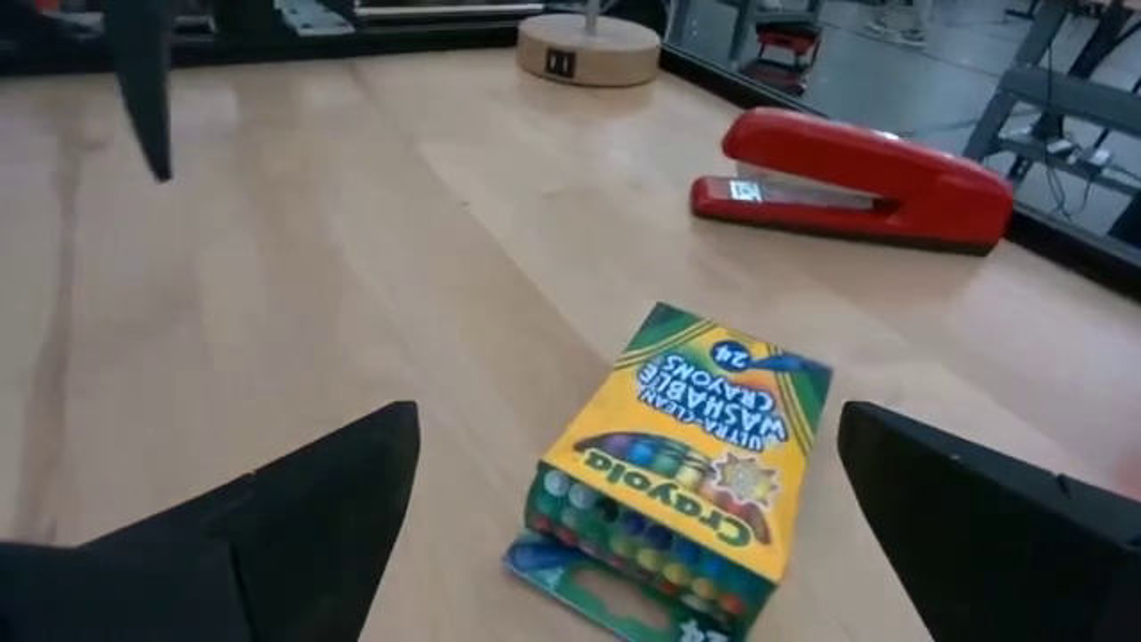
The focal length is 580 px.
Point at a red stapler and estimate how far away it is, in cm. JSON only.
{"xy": [833, 181], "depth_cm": 32.8}
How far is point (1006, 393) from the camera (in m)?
0.255
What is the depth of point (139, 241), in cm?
28.1
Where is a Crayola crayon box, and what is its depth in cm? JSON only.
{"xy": [664, 493], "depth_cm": 16.3}
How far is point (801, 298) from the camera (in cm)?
29.7
